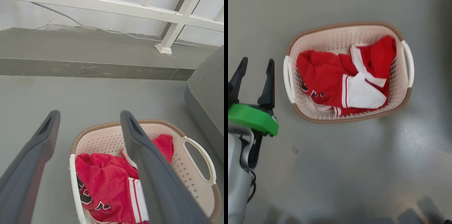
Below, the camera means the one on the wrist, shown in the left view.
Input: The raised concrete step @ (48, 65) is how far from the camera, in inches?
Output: About 21.2 inches
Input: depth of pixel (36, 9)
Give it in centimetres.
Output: About 64.4 centimetres
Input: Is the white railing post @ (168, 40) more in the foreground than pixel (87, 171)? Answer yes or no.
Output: No
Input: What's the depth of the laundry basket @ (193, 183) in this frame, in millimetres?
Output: About 370 millimetres
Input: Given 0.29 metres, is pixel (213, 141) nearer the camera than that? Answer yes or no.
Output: No
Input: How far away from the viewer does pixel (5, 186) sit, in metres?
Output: About 0.052 metres
